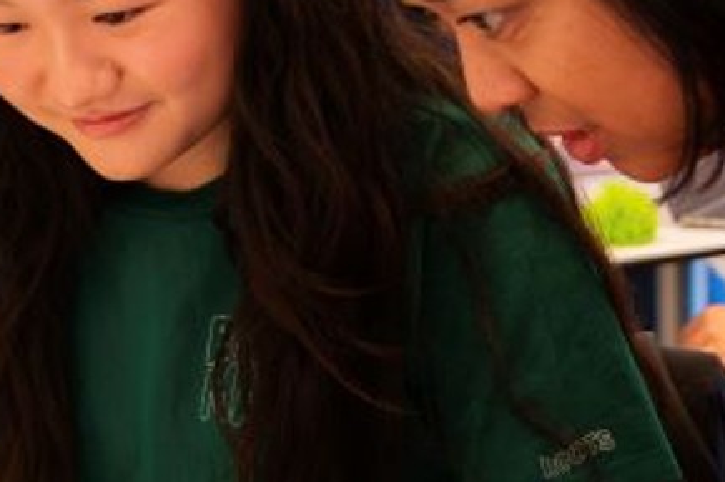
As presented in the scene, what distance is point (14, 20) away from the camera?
1209 millimetres

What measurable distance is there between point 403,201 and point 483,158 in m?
0.06

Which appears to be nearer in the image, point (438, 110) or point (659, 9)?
point (659, 9)

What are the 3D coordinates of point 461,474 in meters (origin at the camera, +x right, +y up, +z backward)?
(0.07, -0.15, -1.27)

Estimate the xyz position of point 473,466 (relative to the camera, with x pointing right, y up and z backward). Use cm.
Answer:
(7, -15, -126)

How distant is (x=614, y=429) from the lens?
1.23 meters

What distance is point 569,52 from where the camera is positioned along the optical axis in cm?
88

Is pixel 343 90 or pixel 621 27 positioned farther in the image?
pixel 343 90

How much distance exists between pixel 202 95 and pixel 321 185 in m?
0.10

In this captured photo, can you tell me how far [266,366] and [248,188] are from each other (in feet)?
0.39

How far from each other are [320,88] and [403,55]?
0.24 feet

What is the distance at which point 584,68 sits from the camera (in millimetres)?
884

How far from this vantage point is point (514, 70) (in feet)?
3.00

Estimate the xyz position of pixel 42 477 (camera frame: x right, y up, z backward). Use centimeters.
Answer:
(-23, -17, -140)

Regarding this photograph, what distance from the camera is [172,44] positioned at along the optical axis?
3.95ft

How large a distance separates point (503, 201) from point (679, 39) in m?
0.42

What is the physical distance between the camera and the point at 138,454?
4.52 ft

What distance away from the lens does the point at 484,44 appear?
3.01 ft

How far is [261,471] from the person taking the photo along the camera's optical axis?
1.29m

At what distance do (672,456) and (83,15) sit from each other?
468 mm

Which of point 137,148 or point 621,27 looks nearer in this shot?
point 621,27
